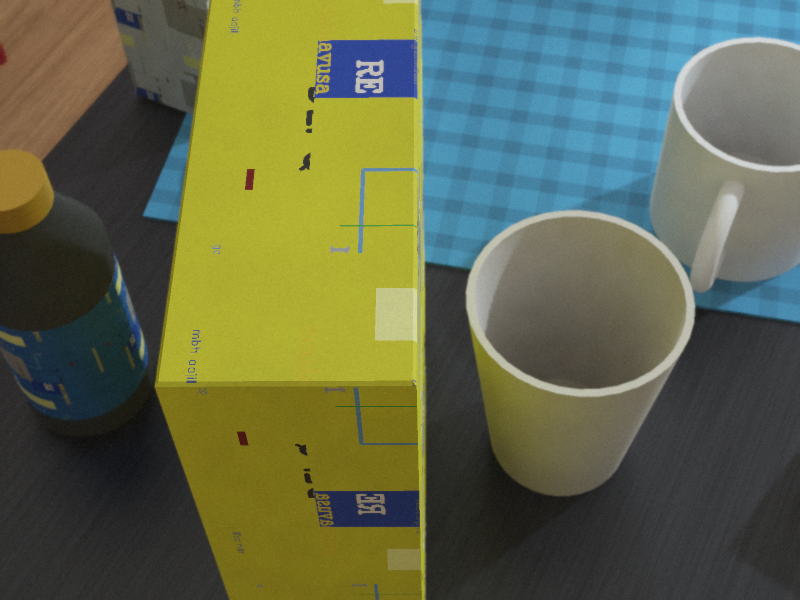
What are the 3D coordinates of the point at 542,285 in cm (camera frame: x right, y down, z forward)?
(5.9, -0.6, 52.6)

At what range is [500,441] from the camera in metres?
0.527

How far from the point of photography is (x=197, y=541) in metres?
0.536

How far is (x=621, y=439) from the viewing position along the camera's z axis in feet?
1.646

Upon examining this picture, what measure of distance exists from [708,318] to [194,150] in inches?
14.17

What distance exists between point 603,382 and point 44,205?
9.90 inches

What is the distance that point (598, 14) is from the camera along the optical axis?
0.714 metres

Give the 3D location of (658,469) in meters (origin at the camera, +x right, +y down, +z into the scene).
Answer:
(0.113, 0.074, 0.551)

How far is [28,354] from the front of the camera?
51.2cm

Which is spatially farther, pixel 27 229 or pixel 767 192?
pixel 767 192

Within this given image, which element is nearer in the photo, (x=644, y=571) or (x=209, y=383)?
(x=209, y=383)

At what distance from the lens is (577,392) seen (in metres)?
0.452

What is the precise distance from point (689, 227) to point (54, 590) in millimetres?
326

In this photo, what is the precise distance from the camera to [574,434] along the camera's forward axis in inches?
19.00

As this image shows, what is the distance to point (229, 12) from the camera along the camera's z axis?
0.322m

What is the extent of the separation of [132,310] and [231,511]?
254mm

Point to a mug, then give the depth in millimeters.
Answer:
(699, 178), 564 millimeters

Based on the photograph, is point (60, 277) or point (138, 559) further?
point (138, 559)
